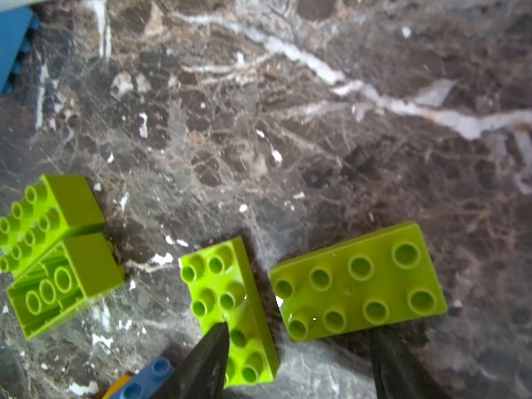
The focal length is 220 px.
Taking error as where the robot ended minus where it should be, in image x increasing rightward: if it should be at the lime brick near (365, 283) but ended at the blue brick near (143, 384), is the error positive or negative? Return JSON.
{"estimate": "negative"}
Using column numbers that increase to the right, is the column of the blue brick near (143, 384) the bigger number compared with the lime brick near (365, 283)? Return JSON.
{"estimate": "no"}
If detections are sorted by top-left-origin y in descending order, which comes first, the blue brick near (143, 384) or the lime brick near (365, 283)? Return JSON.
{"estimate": "the blue brick"}
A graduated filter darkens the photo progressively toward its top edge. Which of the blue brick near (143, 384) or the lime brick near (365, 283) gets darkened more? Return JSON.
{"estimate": "the lime brick"}
